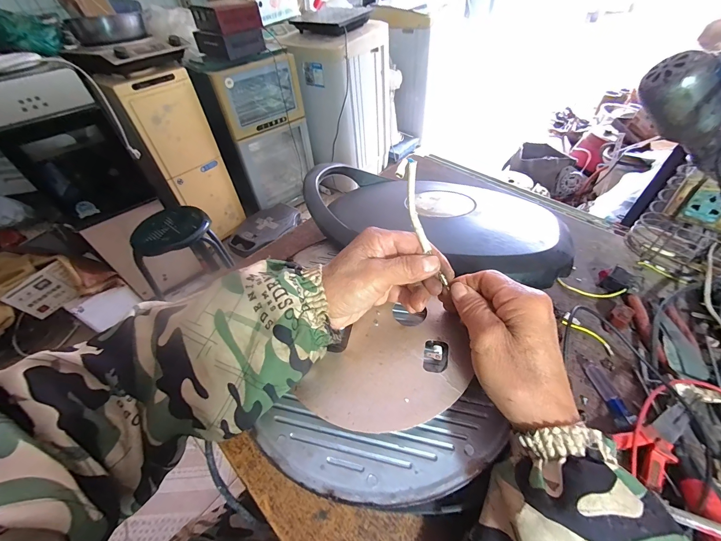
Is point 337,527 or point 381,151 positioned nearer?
point 337,527

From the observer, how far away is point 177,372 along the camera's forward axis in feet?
0.788

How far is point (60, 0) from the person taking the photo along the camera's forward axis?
1.262 meters

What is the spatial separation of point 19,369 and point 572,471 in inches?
14.66

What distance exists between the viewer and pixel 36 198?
4.481ft

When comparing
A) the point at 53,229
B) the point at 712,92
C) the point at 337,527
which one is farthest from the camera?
the point at 53,229

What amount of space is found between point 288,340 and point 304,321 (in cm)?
2.0

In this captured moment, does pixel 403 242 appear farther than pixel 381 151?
No

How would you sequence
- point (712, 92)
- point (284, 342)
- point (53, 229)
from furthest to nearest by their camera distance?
1. point (53, 229)
2. point (712, 92)
3. point (284, 342)

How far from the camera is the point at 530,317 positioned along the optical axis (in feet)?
0.703

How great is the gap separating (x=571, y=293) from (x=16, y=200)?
6.581 feet

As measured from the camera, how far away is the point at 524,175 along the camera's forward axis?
201.1 centimetres

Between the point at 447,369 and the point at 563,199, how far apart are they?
2310mm

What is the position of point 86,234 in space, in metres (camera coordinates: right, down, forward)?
(-1.057, -0.139, 1.174)

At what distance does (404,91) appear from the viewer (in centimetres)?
232.7

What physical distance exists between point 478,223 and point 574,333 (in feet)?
0.611

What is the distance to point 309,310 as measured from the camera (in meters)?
0.255

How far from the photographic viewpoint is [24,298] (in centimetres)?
114.8

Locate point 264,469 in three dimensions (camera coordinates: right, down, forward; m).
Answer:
(-0.094, 0.195, 0.298)

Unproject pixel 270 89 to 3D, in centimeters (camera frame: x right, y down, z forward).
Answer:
(-52.4, -105.4, 177.2)

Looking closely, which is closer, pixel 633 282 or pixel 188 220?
pixel 633 282

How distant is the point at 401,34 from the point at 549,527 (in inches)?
100.56

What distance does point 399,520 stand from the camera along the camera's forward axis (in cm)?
27.1
